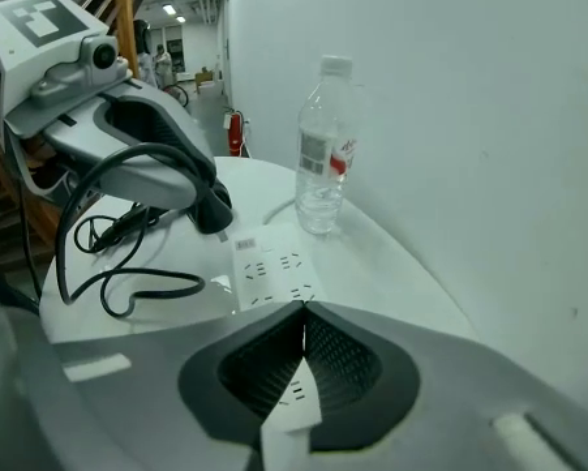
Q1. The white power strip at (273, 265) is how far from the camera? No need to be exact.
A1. Somewhere near 23 cm.

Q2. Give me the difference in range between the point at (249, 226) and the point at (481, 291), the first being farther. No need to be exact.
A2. 13 cm.

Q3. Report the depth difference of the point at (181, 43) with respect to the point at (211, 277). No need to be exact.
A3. 278 cm, approximately.

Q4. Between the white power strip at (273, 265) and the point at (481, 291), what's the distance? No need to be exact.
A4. About 25 cm, straight-line.

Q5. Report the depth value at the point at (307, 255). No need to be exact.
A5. Around 24 cm.

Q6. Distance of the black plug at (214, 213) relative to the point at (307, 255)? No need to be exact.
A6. Just about 13 cm.

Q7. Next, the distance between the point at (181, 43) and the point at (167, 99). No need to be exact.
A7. About 583 cm.

